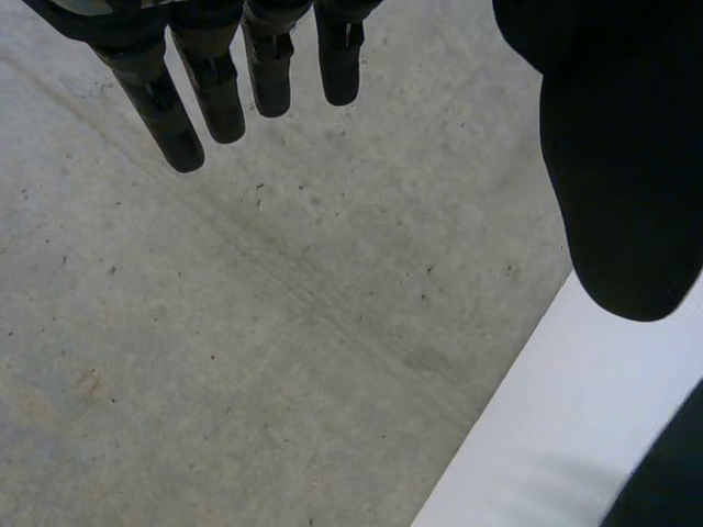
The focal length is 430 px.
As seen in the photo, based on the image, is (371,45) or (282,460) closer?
(282,460)

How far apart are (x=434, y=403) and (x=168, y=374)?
1.106 ft

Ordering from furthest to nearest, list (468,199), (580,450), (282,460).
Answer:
(468,199)
(282,460)
(580,450)

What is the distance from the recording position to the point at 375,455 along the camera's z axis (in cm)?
53.7

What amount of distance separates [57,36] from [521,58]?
712 mm

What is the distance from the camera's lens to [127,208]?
0.568 m

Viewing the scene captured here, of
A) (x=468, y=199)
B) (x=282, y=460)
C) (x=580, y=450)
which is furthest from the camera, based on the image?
(x=468, y=199)

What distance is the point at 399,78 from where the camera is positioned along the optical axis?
0.672 meters

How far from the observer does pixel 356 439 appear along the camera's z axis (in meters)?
0.538

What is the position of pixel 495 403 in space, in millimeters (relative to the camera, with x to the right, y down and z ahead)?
(184, 175, 550)

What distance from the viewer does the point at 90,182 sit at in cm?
56.9

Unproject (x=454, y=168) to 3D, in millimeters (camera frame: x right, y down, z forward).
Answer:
(153, -148, 647)

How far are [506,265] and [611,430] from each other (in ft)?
1.051

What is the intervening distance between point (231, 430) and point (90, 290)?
0.249 meters

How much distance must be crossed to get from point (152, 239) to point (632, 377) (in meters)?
0.550

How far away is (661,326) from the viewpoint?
362 millimetres

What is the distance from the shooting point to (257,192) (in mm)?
597

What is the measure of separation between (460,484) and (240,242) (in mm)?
401

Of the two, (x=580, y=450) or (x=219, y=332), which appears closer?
(x=580, y=450)

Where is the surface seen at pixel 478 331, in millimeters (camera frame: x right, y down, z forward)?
(173, 88, 593)

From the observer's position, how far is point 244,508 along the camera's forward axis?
503 mm

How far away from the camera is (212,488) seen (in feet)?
1.651
